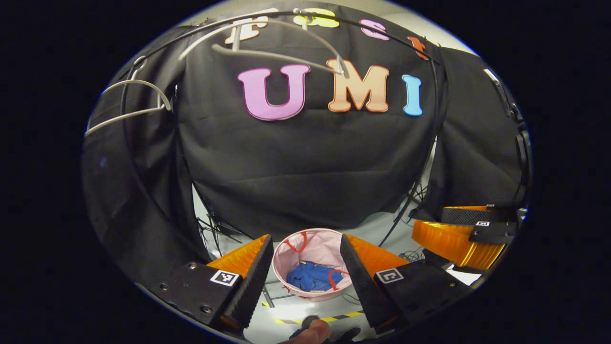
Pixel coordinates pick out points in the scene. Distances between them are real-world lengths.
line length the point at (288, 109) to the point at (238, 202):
61.5 centimetres.
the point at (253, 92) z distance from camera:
52.1 centimetres.
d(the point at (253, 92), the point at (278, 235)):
101.4 centimetres.
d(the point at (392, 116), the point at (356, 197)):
56.2 centimetres.
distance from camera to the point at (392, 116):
62.4 centimetres.
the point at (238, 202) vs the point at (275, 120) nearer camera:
The point at (275, 120).
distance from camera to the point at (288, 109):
57.3 centimetres.
